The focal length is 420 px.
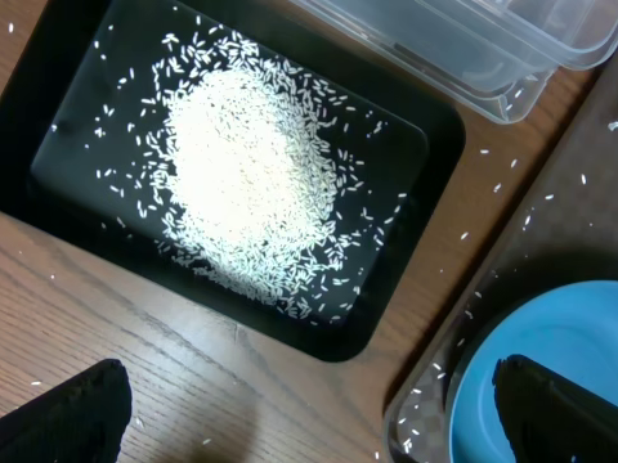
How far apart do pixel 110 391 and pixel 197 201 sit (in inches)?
8.62

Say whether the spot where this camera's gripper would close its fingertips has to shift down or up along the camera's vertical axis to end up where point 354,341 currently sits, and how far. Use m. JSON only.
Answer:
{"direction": "down", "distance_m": 0.043}

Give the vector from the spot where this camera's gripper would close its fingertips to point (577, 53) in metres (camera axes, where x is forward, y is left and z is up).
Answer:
(0.116, -0.138, 0.125)

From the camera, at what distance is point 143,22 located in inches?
11.39

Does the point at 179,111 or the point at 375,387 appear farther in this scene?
the point at 375,387

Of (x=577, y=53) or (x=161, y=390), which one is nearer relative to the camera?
(x=577, y=53)

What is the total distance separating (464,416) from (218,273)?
21.2 centimetres

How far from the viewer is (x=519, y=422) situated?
8.0cm

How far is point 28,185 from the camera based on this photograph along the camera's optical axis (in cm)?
28.7

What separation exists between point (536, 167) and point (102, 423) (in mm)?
328

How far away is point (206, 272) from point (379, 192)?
0.451ft

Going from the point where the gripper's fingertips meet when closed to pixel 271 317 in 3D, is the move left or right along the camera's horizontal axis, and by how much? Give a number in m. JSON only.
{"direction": "left", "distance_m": 0.027}

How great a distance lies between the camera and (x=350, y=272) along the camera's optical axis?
1.006 feet

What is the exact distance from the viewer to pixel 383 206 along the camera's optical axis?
0.307 metres

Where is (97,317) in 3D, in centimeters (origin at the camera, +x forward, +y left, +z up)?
(29.8, 15.2, -6.1)

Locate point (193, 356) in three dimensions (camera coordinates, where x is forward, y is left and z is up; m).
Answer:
(0.305, 0.084, -0.092)

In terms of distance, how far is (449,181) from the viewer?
1.026ft

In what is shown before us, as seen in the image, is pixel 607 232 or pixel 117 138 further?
pixel 607 232

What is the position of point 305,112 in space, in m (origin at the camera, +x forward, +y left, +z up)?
(0.300, 0.002, 0.085)

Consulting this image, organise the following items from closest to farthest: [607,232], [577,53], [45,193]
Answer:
[577,53] → [45,193] → [607,232]

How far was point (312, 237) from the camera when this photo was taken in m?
0.304

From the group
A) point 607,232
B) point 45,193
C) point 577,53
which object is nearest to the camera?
point 577,53

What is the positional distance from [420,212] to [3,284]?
30.0 cm

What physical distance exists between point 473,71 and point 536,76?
0.053 m

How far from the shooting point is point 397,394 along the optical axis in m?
0.316

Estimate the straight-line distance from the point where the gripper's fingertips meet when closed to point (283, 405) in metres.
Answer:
0.237

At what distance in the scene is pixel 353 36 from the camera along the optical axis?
0.300 m
